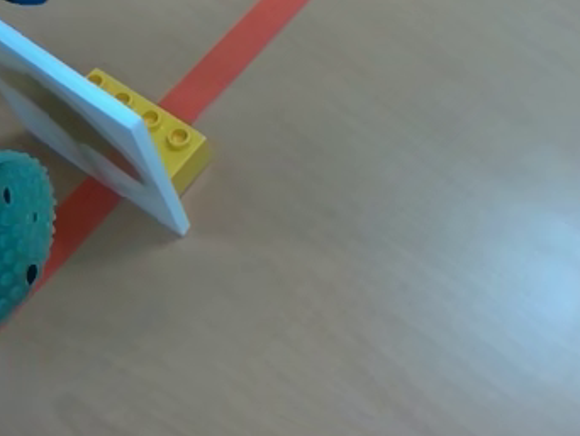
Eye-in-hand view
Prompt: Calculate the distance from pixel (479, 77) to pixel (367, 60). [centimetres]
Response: roughly 5.7 centimeters

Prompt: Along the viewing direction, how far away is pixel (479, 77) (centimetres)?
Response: 32.0 centimeters from the camera.

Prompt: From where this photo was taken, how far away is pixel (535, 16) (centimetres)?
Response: Somewhere near 33.0 centimeters.

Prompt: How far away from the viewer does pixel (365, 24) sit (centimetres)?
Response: It's roughly 33.3 centimeters from the lens.

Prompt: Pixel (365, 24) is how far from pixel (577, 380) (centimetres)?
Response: About 19.8 centimeters, straight-line.

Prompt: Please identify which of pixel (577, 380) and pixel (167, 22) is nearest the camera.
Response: Pretty sure it's pixel (577, 380).

